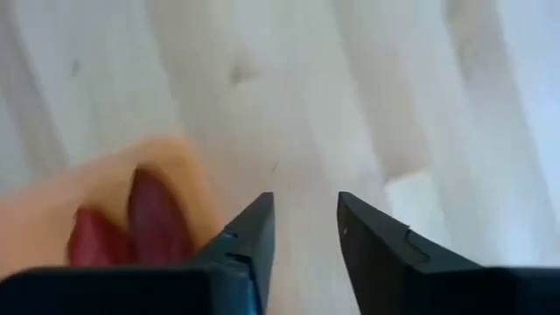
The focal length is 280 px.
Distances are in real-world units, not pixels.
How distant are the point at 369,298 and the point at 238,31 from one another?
211mm

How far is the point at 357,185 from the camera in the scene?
0.775 ft

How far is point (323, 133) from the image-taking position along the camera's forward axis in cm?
23.3

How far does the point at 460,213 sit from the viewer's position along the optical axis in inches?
9.56

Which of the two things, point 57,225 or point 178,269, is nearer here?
point 178,269

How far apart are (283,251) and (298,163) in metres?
0.074

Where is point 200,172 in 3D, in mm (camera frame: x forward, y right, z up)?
(227, -63, -13)

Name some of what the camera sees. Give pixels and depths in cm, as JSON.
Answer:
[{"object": "blurred chilies", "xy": [132, 222], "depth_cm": 19.9}]

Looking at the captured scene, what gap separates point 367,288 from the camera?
8.1 centimetres

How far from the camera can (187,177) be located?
0.744ft

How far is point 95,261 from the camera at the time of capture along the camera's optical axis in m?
0.185

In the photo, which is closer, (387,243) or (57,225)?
(387,243)

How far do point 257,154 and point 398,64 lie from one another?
139 mm

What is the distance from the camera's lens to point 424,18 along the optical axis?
0.236 metres

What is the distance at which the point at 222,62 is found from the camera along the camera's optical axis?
8.92 inches

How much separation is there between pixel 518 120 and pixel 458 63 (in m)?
0.073

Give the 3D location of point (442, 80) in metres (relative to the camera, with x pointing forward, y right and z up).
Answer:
(0.239, 0.137, 0.064)

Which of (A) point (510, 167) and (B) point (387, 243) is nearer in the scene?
(B) point (387, 243)
